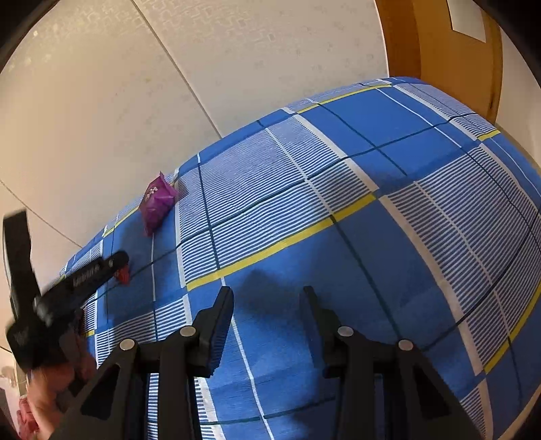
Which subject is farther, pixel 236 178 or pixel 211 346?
pixel 236 178

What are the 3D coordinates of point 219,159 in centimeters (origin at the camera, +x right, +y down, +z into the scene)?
(-5.5, -9.2, 23.3)

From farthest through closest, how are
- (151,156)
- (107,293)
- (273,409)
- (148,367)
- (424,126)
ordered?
(151,156) > (107,293) > (424,126) > (273,409) > (148,367)

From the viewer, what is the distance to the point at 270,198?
0.175m

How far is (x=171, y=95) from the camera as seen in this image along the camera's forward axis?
21.8cm

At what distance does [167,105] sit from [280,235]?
248mm

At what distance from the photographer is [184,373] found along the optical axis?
0.054m

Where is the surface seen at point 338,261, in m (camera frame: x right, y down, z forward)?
(0.048, 0.017, 0.129)

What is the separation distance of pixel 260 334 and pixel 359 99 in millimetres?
284

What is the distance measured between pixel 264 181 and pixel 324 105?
140mm

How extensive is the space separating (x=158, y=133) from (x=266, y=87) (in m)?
0.176

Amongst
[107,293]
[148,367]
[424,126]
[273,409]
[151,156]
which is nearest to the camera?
[148,367]

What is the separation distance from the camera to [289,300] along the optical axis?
0.422 feet

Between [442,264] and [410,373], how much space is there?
0.087 metres

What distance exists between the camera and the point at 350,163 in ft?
0.534

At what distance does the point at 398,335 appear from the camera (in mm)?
92

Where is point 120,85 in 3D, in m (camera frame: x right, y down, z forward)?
(-0.197, -0.204, 0.171)

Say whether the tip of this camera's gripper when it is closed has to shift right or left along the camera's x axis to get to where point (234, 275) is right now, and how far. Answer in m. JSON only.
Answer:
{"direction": "left", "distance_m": 0.024}

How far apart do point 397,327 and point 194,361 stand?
108mm

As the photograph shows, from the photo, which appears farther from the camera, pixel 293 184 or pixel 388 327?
pixel 293 184

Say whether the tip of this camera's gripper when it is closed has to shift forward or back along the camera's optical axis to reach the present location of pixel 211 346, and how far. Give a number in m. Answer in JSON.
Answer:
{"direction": "back", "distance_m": 0.057}

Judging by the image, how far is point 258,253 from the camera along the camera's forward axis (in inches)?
6.05

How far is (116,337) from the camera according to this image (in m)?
0.163

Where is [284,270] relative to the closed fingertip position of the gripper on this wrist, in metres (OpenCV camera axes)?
(0.011, -0.013, 0.011)

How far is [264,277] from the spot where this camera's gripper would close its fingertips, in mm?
16

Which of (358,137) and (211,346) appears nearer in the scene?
(211,346)

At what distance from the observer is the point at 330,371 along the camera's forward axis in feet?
0.209
